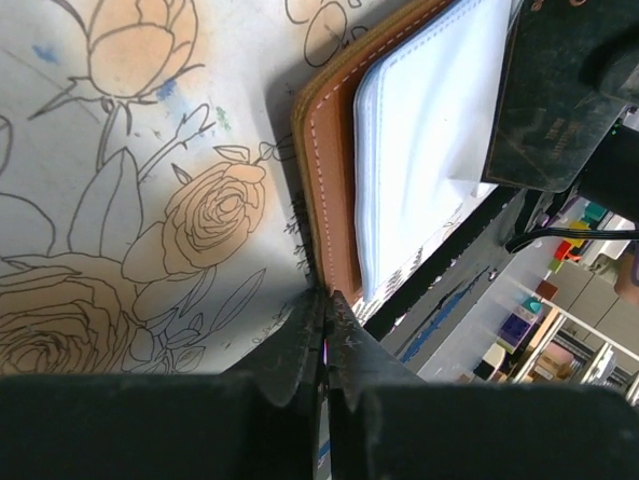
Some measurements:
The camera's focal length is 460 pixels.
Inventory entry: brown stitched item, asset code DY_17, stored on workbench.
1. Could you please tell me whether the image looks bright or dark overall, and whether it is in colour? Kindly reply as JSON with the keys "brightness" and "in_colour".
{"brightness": "bright", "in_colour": true}
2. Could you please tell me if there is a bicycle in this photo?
No, there isn't.
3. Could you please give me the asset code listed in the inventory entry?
The asset code listed is DY_17.
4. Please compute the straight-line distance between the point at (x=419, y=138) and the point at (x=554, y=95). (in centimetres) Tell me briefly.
5.8 cm
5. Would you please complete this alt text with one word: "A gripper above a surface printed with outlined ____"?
Flowers
